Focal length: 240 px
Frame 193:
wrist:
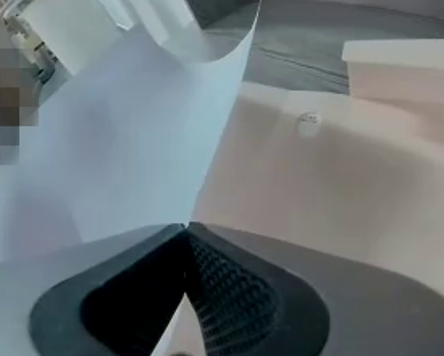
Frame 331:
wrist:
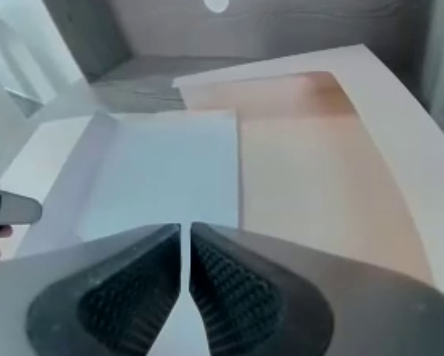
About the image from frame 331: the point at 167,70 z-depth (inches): 17.0
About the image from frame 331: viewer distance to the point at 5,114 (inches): 30.9
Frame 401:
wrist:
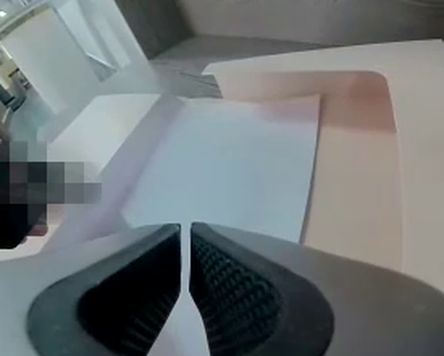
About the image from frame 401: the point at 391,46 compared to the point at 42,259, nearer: point at 42,259
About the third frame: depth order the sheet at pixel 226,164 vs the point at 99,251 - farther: sheet at pixel 226,164
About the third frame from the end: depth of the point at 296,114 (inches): 8.1
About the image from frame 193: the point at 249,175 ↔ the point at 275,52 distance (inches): 6.7
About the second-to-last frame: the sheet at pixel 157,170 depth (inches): 11.0
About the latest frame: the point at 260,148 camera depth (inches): 9.4
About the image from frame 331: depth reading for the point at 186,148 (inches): 11.4
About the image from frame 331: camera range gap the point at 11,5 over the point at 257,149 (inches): 13.6
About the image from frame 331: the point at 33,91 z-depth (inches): 51.4
